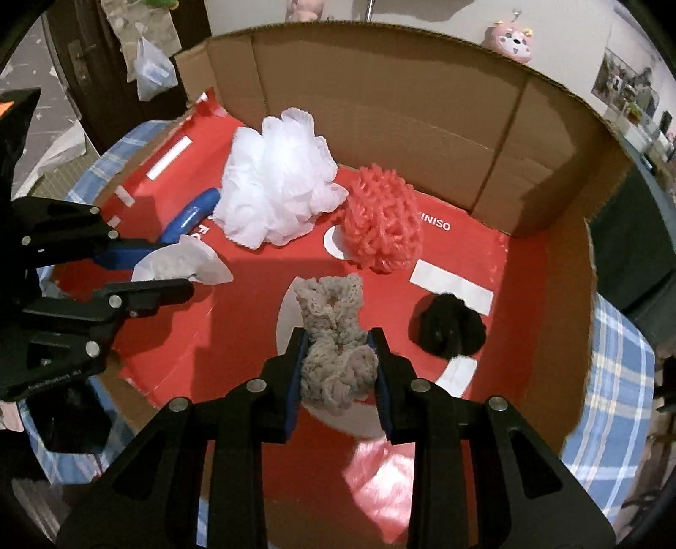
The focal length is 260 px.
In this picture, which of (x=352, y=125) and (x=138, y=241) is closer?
(x=138, y=241)

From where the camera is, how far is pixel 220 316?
0.554 feet

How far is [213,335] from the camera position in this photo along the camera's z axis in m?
0.16

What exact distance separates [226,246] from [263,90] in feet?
0.50

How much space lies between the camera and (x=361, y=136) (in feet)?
0.65

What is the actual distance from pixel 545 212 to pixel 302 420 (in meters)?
0.23

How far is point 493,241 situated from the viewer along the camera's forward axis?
192mm

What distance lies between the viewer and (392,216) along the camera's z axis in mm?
138

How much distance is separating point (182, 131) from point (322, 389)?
27.1cm

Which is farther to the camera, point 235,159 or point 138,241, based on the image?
point 235,159

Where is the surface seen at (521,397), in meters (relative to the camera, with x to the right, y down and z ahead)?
(0.109, 0.075, 0.110)

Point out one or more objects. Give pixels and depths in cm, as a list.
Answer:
- box [545, 320]: 12.5 cm
- beige scrunchie [333, 338]: 11.5 cm

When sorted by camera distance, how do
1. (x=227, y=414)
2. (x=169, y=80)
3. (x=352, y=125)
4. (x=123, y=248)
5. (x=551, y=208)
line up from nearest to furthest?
(x=227, y=414) < (x=123, y=248) < (x=551, y=208) < (x=352, y=125) < (x=169, y=80)

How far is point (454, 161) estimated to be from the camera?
173 mm

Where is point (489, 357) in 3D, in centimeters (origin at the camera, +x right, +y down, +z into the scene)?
(10.4, 6.0, 14.7)

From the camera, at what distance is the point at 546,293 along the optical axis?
0.14 meters

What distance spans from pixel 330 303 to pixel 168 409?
0.09m

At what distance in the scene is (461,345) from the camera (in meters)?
0.13
